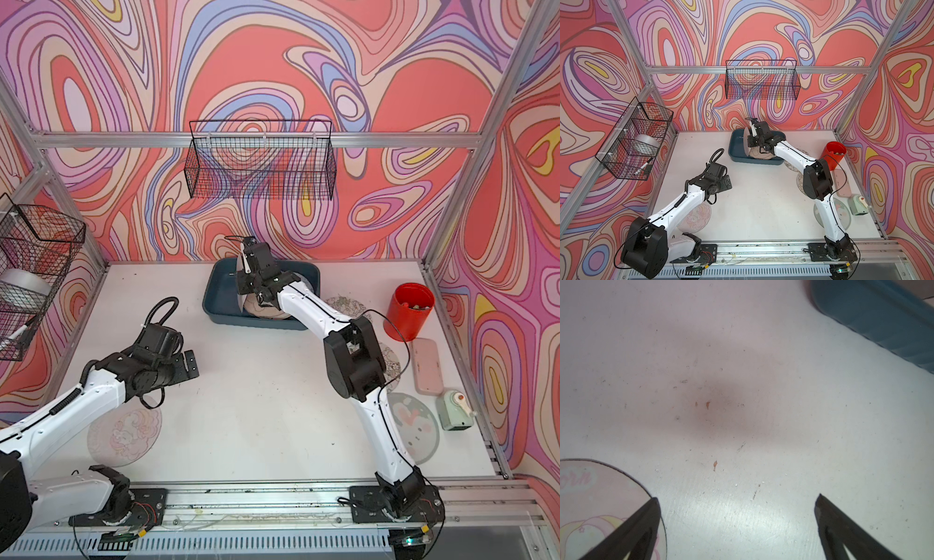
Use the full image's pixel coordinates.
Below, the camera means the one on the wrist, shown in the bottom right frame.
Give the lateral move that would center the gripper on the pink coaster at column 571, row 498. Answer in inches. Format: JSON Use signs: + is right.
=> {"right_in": -6.3}
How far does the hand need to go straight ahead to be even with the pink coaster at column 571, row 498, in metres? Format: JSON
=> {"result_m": 0.041}
